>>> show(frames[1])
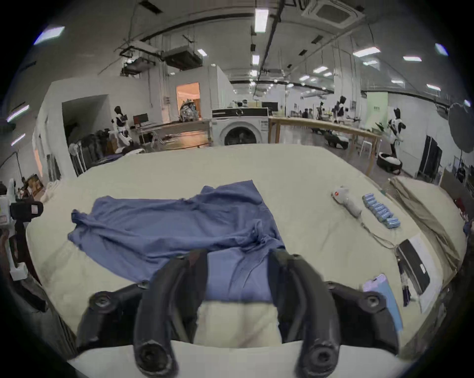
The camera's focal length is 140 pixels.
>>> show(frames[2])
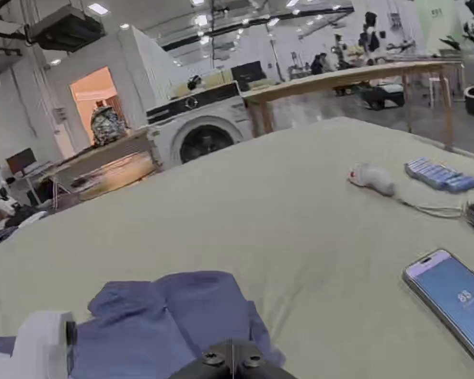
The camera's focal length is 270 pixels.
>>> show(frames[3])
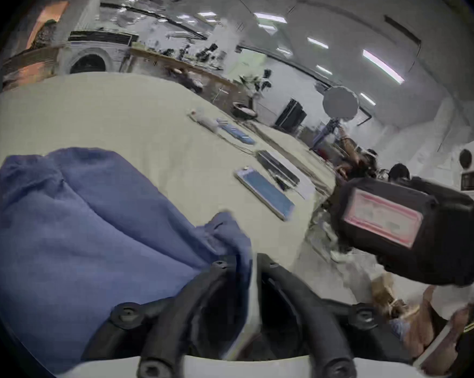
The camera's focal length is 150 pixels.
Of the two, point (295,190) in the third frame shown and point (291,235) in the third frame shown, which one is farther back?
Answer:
Between point (295,190) in the third frame shown and point (291,235) in the third frame shown, the more distant from the lens is point (295,190) in the third frame shown.
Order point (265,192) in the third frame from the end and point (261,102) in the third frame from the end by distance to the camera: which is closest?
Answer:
Of point (261,102) in the third frame from the end and point (265,192) in the third frame from the end, the one nearer the lens is point (265,192) in the third frame from the end.
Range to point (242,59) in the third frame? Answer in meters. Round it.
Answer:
Point (242,59) in the third frame has a depth from the camera of 4.0 m.
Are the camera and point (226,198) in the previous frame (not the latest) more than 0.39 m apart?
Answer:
Yes.
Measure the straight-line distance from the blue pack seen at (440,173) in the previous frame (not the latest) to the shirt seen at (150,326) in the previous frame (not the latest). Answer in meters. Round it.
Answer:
The blue pack seen at (440,173) in the previous frame (not the latest) and the shirt seen at (150,326) in the previous frame (not the latest) sit about 0.6 m from each other.
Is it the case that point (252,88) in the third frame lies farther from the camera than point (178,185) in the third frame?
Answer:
Yes.
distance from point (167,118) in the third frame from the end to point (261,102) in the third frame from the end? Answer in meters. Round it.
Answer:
The direct distance between point (167,118) in the third frame from the end and point (261,102) in the third frame from the end works out to 5.0 m.
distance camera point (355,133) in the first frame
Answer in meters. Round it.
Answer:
Point (355,133) in the first frame is at a depth of 1.2 m.
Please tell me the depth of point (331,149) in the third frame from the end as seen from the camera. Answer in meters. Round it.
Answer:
The distance from the camera to point (331,149) in the third frame from the end is 3.3 m.
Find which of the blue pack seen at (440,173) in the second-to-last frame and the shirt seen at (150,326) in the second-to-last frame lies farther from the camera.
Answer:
Of the blue pack seen at (440,173) in the second-to-last frame and the shirt seen at (150,326) in the second-to-last frame, the more remote from the camera is the blue pack.
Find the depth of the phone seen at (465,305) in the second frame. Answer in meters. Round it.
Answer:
The camera depth at the phone seen at (465,305) in the second frame is 0.2 m.
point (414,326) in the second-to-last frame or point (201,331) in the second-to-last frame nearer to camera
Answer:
Looking at point (414,326) in the second-to-last frame and point (201,331) in the second-to-last frame, the camera sits closer to point (414,326) in the second-to-last frame.
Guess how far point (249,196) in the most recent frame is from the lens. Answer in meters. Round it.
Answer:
The camera sees point (249,196) in the most recent frame at a depth of 0.3 m.
